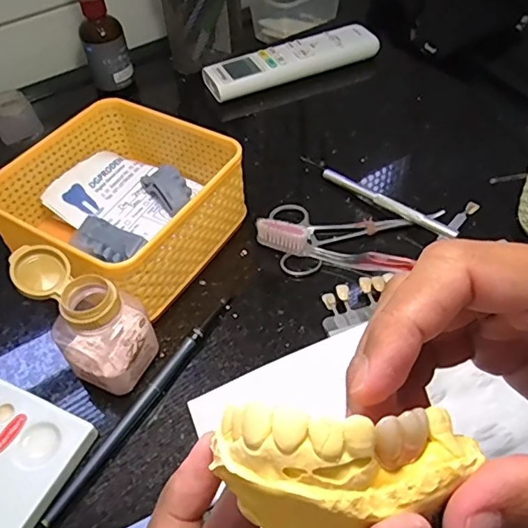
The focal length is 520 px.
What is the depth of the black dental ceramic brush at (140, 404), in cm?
30.0
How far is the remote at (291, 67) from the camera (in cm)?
51.1
